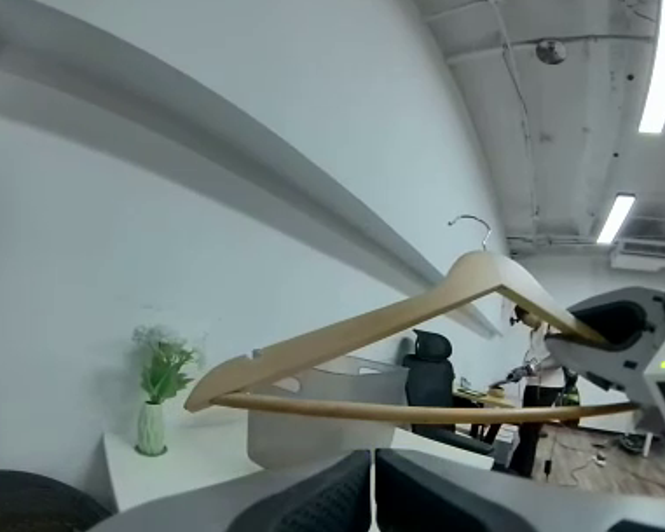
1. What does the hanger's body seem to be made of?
Light-coloured wood
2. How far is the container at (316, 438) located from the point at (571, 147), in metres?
3.55 metres.
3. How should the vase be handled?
Grip gently and keep it upright
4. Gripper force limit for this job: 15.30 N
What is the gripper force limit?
15.30 N
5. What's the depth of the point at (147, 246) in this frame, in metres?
0.55 metres.
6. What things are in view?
Hanger, vase with flowers, white table, chairs, person, ceiling lights
